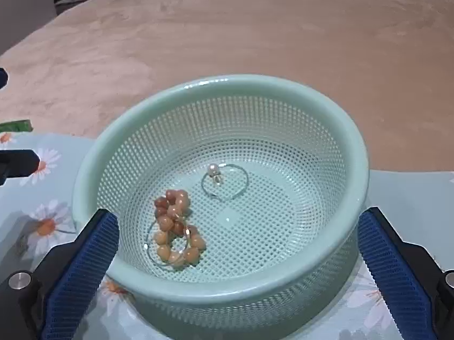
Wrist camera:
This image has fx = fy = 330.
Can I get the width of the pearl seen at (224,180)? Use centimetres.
4.3 centimetres.
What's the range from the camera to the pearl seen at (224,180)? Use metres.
0.304 metres.
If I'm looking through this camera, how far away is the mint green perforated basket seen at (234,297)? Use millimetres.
143 millimetres.
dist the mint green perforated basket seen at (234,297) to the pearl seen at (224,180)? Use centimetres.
16.4 centimetres.
